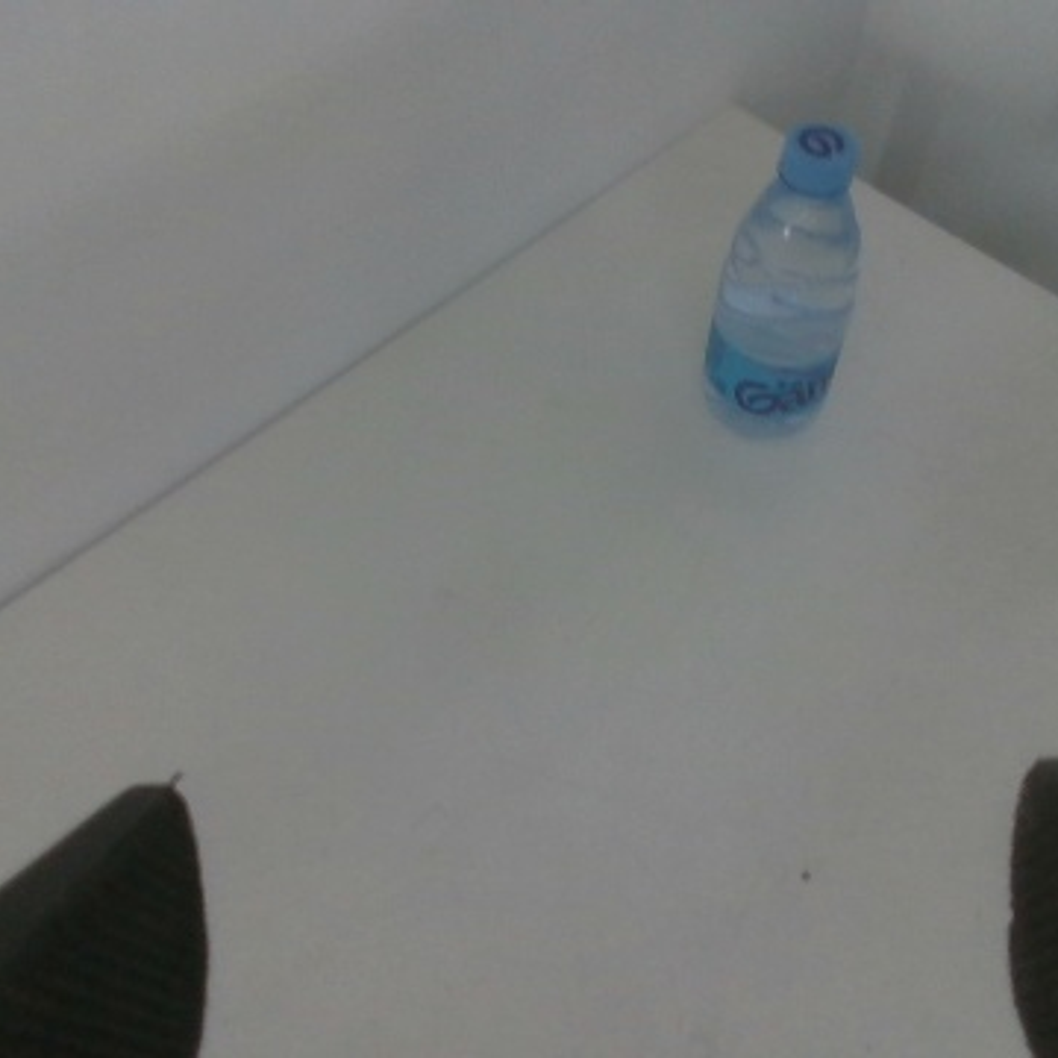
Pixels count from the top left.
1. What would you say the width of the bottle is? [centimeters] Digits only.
6
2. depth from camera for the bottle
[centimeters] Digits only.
58
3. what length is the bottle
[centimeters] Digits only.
15
